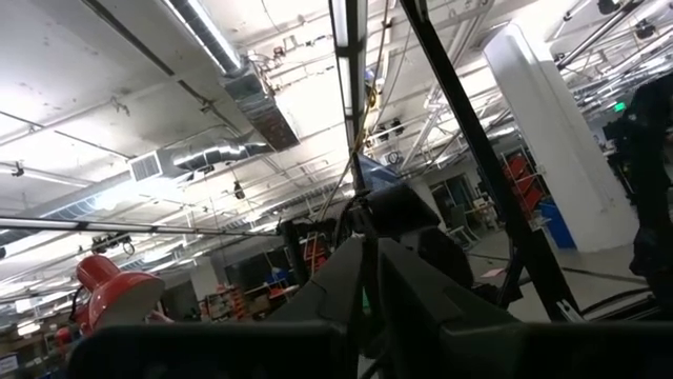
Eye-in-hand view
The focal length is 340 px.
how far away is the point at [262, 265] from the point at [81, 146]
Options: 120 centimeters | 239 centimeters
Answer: 239 centimeters
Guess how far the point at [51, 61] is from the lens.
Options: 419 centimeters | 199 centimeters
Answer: 199 centimeters
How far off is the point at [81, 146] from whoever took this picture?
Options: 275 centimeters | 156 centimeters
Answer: 275 centimeters
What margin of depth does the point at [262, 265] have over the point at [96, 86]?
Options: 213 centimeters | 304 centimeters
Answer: 213 centimeters
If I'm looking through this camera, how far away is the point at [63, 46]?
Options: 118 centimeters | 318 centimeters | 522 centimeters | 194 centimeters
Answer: 194 centimeters
